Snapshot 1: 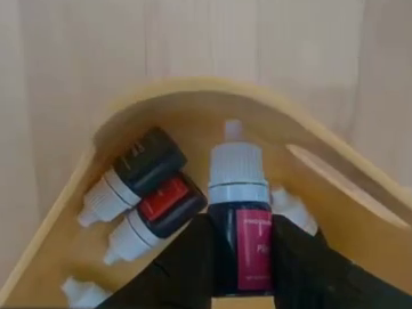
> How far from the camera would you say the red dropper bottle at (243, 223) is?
9.1 centimetres.
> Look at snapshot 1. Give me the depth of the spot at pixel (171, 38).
15.4 centimetres.
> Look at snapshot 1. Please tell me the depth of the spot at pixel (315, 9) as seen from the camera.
16.5 centimetres.
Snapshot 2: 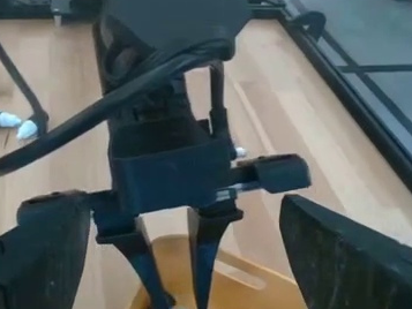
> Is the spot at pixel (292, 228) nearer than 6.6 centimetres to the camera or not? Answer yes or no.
No.
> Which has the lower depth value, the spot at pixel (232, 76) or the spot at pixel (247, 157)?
The spot at pixel (247, 157).
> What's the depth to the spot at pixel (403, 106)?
220.7 centimetres.
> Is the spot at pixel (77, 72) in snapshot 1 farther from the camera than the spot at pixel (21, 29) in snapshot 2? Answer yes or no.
No.
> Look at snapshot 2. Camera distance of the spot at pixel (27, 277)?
6.2 centimetres.
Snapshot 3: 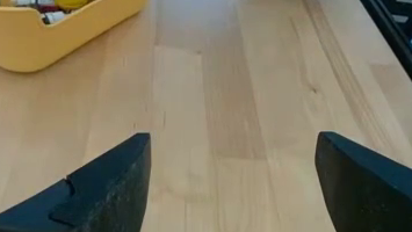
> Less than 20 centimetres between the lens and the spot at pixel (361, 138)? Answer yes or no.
No.
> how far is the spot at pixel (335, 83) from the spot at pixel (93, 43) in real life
24.4 centimetres.
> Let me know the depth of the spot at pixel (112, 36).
36.6 centimetres.
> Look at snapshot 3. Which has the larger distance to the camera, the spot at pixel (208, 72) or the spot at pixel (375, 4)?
The spot at pixel (375, 4).
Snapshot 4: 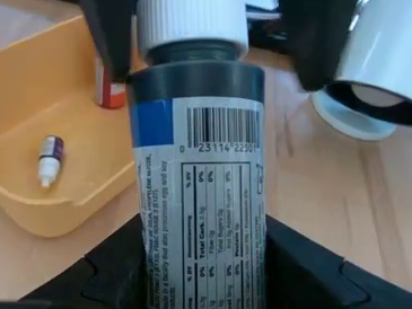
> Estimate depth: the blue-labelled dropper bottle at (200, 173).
8.0 centimetres.
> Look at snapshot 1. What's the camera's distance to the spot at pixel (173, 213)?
12.0 centimetres.
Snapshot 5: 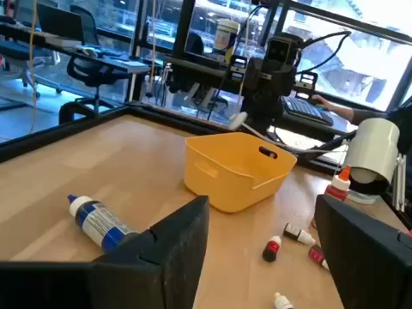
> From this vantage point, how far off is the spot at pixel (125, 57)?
224.4 centimetres.
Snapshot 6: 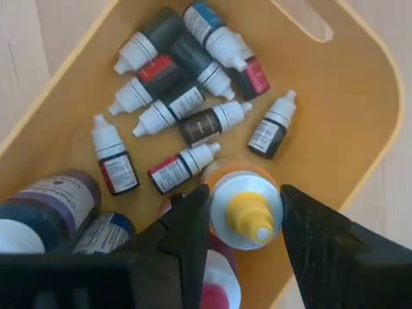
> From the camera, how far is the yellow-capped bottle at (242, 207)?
9.2 centimetres.
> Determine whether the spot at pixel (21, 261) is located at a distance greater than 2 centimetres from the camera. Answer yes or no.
Yes.
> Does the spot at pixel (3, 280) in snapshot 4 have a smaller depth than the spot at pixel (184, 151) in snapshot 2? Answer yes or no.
No.
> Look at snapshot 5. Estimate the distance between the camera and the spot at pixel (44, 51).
335.2 centimetres.
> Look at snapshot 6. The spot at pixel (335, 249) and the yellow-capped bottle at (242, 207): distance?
3.4 centimetres.
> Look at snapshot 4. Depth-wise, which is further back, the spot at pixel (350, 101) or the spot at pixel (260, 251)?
The spot at pixel (350, 101).
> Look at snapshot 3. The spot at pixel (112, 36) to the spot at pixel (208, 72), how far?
10.3 centimetres.
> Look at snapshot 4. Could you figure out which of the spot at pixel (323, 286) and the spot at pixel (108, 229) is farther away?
The spot at pixel (108, 229).
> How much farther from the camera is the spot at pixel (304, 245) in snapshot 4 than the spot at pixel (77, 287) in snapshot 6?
4.9 centimetres.
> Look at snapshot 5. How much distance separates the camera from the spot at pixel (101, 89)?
323.6 centimetres.
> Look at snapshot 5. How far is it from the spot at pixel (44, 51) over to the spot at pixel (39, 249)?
372.0 centimetres.
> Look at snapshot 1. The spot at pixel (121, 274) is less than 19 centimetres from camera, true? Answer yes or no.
Yes.
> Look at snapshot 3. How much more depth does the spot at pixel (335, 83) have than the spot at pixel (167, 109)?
6.7 centimetres.
